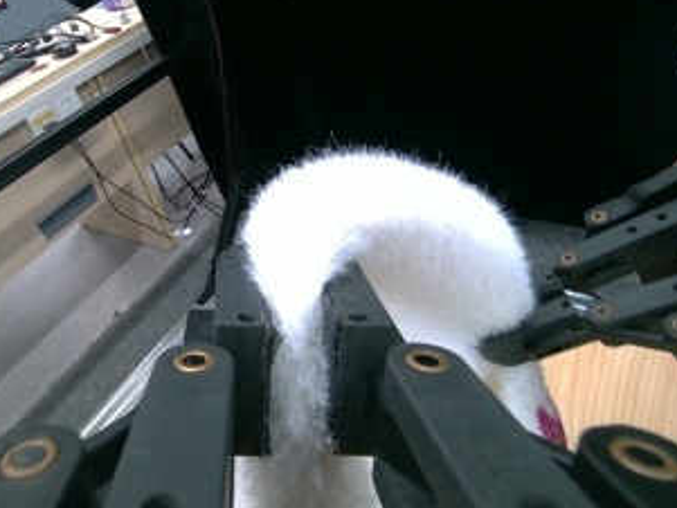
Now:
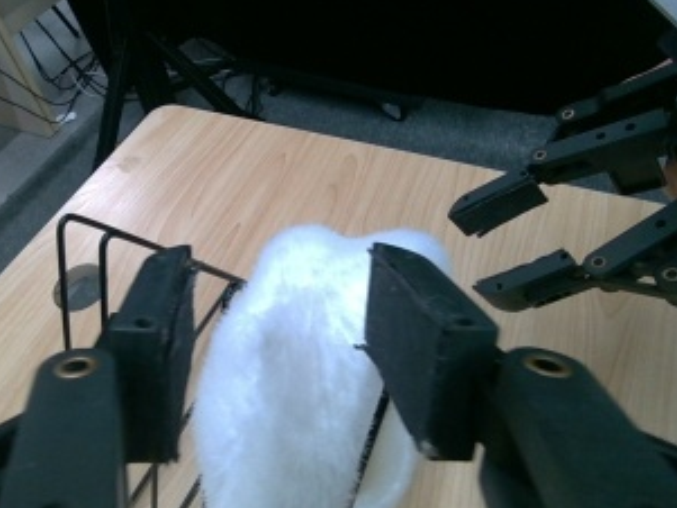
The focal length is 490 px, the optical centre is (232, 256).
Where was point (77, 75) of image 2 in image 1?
[192, 193]
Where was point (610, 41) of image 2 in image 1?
out of view
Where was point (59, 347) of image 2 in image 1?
hidden
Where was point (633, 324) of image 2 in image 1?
out of view
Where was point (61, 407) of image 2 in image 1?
on the gripper
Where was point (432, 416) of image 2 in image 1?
on the gripper
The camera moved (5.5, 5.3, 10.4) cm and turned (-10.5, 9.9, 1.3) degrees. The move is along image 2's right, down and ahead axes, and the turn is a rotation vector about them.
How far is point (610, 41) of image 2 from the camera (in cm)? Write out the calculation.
In image 1: out of view, so can't triangulate
Depth by eye ≈ 100.0 cm
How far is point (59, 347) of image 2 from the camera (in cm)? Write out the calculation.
In image 1: hidden, so can't triangulate
Depth by eye ≈ 38.9 cm
